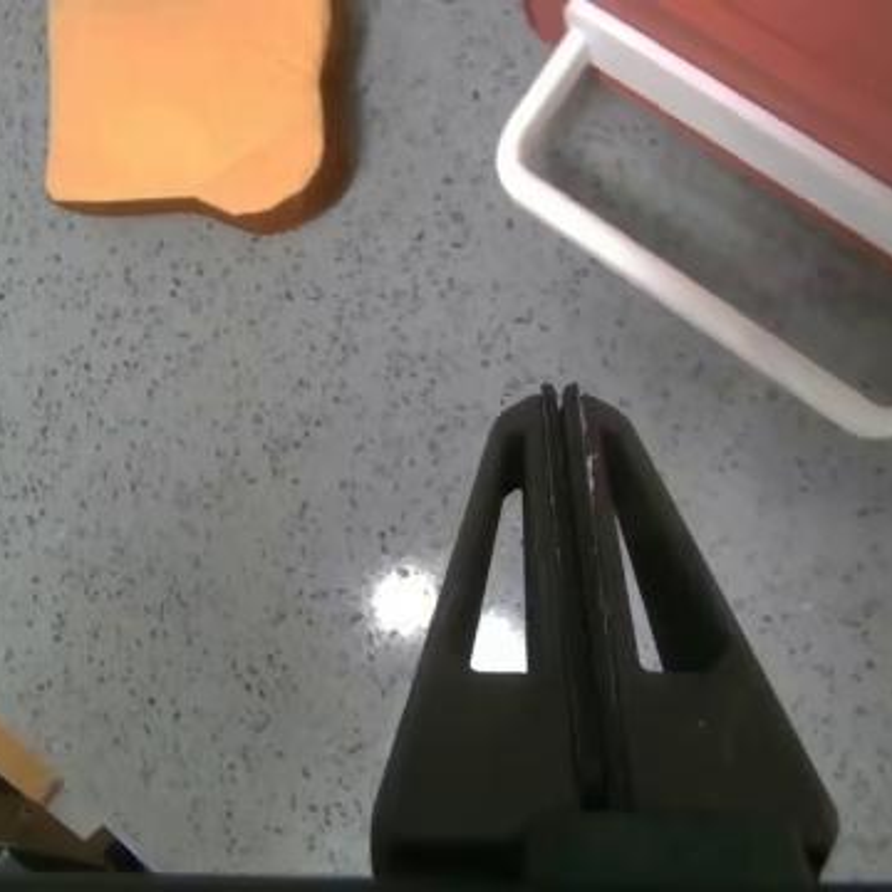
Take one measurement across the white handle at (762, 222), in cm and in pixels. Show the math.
Actual size ≈ 5.6 cm
Edge pixels: (697, 326), (813, 142)
Size in the image = √((813 − 697)² + (326 − 142)²) = 218 px
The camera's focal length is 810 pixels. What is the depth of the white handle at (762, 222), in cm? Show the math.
Depth = focal length × actual size / size in the image = 810 × 5.6 / 218 = 20.8 cm
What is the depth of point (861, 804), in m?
0.27
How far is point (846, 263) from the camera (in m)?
0.26
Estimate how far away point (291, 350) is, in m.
0.30
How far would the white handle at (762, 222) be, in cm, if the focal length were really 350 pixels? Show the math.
Depth = focal length × actual size / size in the image = 350 × 5.6 / 218 = 9.0 cm
